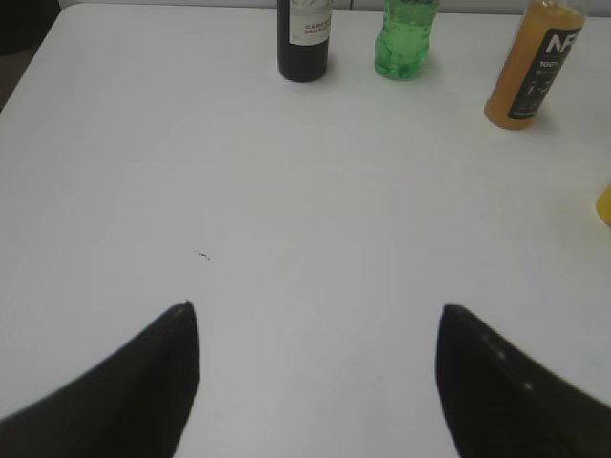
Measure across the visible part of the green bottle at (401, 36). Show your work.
True span ≈ 5.2 cm
Edge pixels: (380, 32), (428, 42)
Apparent span = √((428 - 380)² + (42 - 32)²) = 49 px
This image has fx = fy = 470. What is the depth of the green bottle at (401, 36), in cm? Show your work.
Distance = focal length × true span / apparent span = 470 × 5.2 / 49 = 49.9 cm
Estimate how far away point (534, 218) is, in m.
0.410
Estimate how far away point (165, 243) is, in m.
0.378
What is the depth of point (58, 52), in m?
0.525
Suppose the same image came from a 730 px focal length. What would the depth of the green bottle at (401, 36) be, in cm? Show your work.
Distance = focal length × true span / apparent span = 730 × 5.2 / 49 = 77.5 cm
